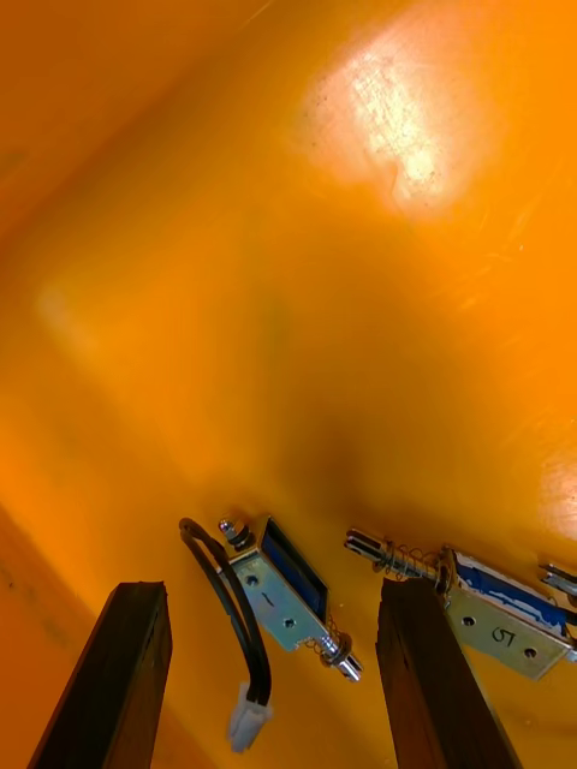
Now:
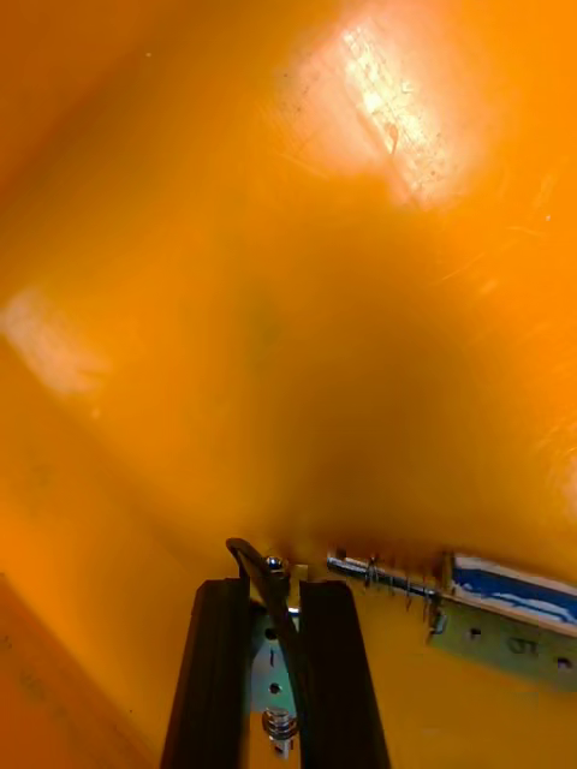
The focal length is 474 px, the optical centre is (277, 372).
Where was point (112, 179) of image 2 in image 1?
[148, 194]
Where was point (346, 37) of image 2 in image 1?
[357, 86]
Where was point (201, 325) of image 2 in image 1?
[219, 324]
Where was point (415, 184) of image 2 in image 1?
[410, 214]
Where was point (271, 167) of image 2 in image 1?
[287, 192]
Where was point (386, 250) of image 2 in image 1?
[383, 268]
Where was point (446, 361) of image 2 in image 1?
[430, 365]
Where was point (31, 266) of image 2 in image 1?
[72, 265]
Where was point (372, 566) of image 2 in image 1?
moved
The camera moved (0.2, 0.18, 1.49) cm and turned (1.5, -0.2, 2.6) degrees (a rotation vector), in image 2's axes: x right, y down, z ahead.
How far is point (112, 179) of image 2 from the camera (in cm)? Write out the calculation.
Match in image 1: (148, 194)
Lens distortion: small
Without the rotation = (148, 194) rotated by (-1.5, 0.2, -2.6) degrees = (143, 214)
Shift in y = 214 − 179 = 35 px
Pixels from centre = 214 − 372 = -158 px
Depth = (focal length × move down − pixels from centre × move ahead) / shift = (474 × 0.18 − (-158) × 1.49) / 35 = (85.32 − (-235.42)) / 35 = 320.74 / 35 = 9.2 cm
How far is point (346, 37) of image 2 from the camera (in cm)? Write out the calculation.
Match in image 1: (357, 86)
Lens distortion: small
Without the rotation = (357, 86) rotated by (-1.5, 0.2, -2.6) degrees = (345, 99)
Shift in y = 99 − 37 = 62 px
Pixels from centre = 99 − 372 = -273 px
Depth = (focal length × move down − pixels from centre × move ahead) / shift = (474 × 0.18 − (-273) × 1.49) / 62 = (85.32 − (-406.77)) / 62 = 492.09 / 62 = 7.9 cm
